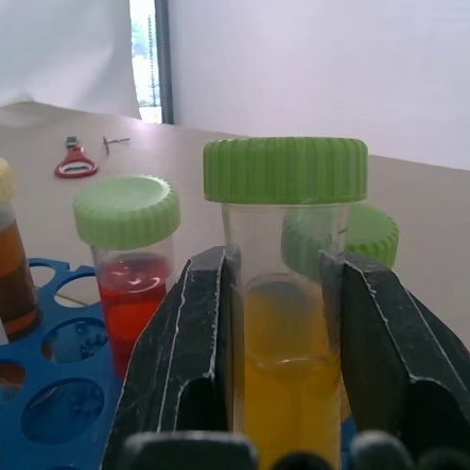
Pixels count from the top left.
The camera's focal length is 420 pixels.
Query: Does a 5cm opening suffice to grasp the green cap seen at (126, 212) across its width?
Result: Yes.
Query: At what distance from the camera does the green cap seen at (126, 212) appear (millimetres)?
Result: 128mm.
